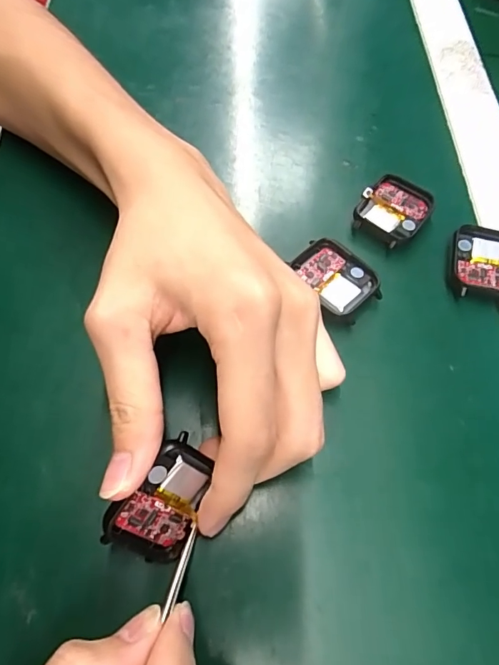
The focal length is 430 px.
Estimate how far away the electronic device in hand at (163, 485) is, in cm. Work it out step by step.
Edges: (186, 431), (133, 551)
Physical size ≈ 5.2 cm
Apparent size = √((186 − 133)² + (551 − 431)²) = 131 px
Distance from the camera = focal length × physical size ÷ apparent size = 430 × 5.2 ÷ 131 = 17.1 cm
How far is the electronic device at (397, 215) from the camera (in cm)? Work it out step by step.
Edges: (361, 193), (423, 225)
Physical size ≈ 4.1 cm
Apparent size = √((423 − 361)² + (225 − 193)²) = 70 px
Distance from the camera = focal length × physical size ÷ apparent size = 430 × 4.1 ÷ 70 = 25.2 cm
